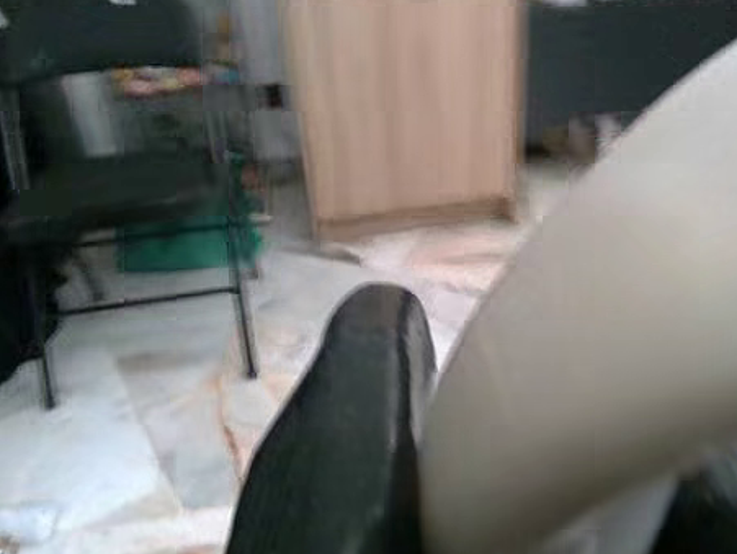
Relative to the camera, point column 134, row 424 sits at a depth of 124.9 centimeters.
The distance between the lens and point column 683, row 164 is 5.2 centimeters.
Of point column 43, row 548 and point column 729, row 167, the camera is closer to point column 729, row 167.
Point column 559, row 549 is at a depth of 6.2 centimeters.
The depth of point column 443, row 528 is 6.3 centimeters.
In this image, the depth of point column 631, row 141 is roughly 5.9 centimeters.
